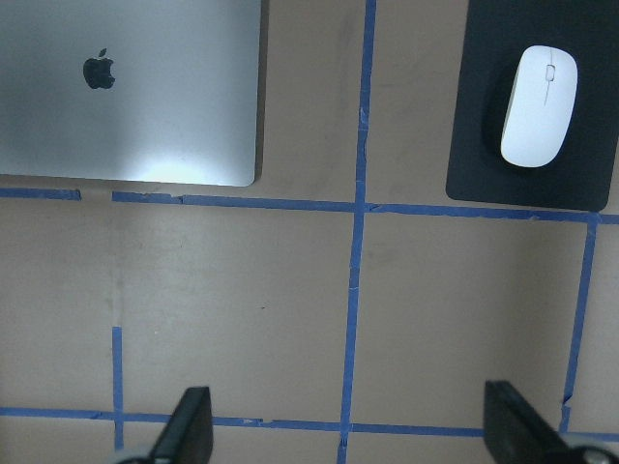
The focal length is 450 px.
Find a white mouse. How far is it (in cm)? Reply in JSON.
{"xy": [538, 116], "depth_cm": 41.8}
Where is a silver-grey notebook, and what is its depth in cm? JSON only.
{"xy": [121, 89], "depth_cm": 43.2}
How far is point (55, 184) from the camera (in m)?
0.453
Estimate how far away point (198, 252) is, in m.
0.463
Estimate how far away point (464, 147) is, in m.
0.444
